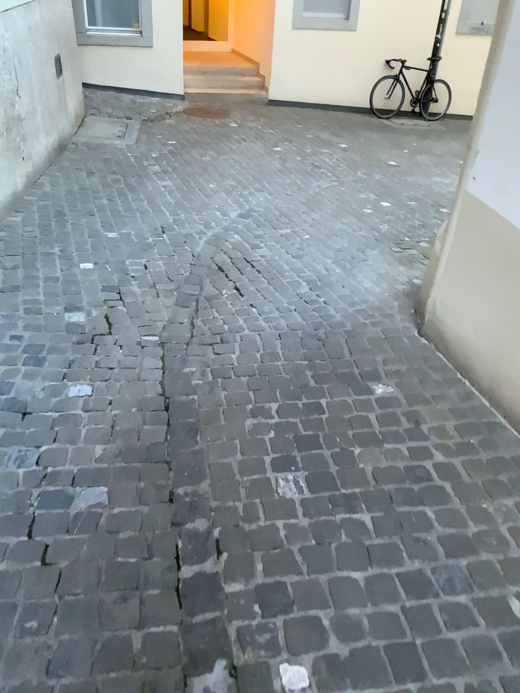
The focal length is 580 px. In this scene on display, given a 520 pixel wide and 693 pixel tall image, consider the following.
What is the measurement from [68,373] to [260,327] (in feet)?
3.22

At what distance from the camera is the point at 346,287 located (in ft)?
11.4

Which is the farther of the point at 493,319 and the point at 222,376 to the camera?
the point at 222,376

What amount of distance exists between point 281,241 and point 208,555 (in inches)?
112

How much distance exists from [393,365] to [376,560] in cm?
113

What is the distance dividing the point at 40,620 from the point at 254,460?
844 mm

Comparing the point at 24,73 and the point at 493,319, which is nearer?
the point at 493,319

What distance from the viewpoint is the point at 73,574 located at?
1.58 metres

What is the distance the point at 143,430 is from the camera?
7.13ft

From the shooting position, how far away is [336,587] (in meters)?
1.58

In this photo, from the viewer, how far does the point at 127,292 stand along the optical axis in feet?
10.7

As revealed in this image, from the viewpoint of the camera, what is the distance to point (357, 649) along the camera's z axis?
142 centimetres

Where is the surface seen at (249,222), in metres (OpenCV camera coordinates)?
(-0.08, -0.92, 4.52)

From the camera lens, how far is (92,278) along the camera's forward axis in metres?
3.37

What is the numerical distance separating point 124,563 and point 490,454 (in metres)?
1.32

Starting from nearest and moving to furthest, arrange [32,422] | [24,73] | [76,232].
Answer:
[32,422] → [76,232] → [24,73]

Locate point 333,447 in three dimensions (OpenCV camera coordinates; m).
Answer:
(0.27, 0.40, 2.12)

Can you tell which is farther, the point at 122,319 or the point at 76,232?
the point at 76,232

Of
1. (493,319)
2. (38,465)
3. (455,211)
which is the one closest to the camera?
(38,465)

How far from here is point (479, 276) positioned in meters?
2.37

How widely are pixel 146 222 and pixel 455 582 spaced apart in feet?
11.3

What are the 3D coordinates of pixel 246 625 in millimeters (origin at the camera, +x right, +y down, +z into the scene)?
(-32, 735, 1477)

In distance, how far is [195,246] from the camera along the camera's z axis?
3.98m
